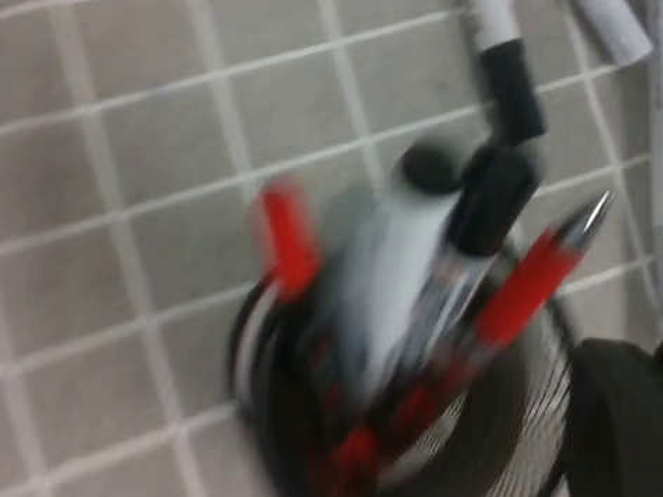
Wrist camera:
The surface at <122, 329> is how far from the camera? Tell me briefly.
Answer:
About 11.9 in from the camera.
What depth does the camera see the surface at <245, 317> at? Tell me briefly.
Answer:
I'd say 12.2 in.
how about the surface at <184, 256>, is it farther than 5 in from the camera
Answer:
yes
